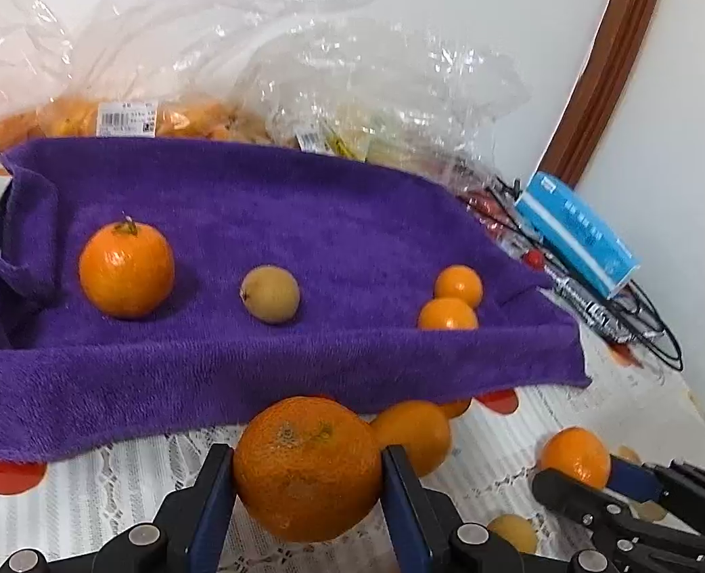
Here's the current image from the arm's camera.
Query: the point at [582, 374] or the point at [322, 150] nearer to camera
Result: point at [582, 374]
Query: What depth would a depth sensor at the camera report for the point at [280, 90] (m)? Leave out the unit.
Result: 0.32
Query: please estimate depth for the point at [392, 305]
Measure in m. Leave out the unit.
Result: 0.25
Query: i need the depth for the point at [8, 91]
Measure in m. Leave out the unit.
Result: 0.18
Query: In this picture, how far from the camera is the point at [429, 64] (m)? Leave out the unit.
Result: 0.24
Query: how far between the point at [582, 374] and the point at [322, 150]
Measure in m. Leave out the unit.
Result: 0.28
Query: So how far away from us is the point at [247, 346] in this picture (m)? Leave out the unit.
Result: 0.14
